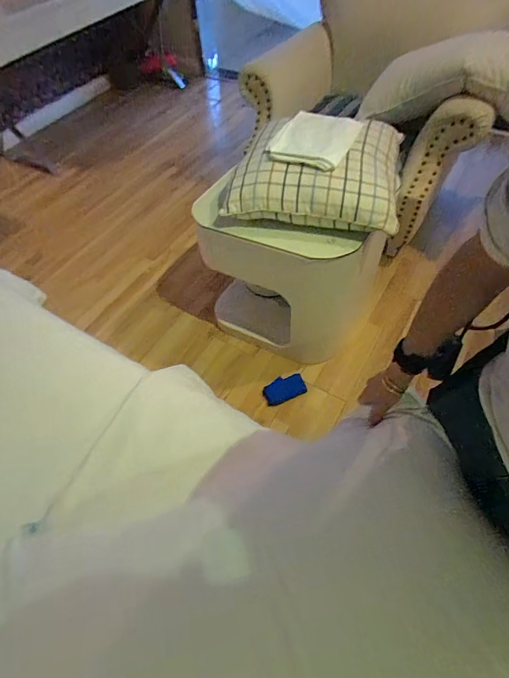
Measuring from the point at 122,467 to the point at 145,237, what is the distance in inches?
58.75

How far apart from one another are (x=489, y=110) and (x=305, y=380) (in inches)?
44.85

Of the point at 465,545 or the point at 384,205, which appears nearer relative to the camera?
the point at 465,545

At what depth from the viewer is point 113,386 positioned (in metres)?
1.02

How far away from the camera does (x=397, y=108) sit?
139.5 cm

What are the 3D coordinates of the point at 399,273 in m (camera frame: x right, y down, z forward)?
(0.645, -0.290, 1.652)

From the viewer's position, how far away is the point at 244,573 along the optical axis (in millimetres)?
486

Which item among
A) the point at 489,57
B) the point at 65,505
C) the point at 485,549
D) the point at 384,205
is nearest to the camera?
the point at 485,549

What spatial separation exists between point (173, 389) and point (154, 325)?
77.1 cm

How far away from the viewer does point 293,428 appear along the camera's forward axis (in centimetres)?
132.1

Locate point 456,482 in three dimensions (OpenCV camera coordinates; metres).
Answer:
(0.289, 0.205, 0.531)

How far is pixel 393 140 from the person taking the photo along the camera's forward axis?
1124mm

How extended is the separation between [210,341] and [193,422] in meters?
0.76

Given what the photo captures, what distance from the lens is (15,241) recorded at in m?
1.89

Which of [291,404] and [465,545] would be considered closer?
[465,545]

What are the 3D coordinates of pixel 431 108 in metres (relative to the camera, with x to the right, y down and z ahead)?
(0.641, -0.835, 1.352)

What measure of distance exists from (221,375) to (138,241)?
0.94m

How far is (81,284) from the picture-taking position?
5.940 ft

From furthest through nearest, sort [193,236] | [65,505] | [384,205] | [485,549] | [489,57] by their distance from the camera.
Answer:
[193,236]
[489,57]
[384,205]
[65,505]
[485,549]

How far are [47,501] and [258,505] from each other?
0.65 m

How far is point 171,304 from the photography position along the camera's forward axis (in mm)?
1679

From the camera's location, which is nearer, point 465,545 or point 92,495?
point 465,545

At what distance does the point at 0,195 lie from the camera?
226.5cm
